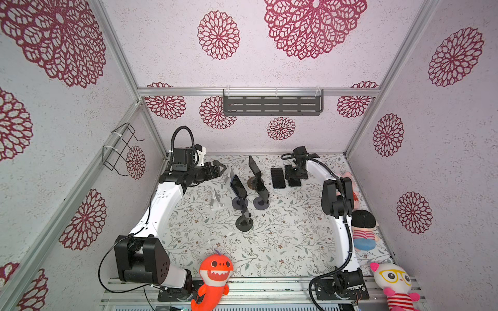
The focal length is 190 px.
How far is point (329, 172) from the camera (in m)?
0.716
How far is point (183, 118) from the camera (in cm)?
108.1
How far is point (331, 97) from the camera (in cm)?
99.6
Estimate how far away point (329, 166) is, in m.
1.181
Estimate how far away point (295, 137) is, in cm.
120.5
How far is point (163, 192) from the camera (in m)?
0.536
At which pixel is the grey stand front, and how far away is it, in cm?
(243, 223), 91.4 cm
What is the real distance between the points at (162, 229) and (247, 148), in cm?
86.7
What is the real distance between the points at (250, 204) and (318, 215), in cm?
34.5
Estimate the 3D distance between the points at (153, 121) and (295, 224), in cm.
94.3
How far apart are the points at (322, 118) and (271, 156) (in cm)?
37.2
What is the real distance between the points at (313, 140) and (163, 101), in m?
0.898
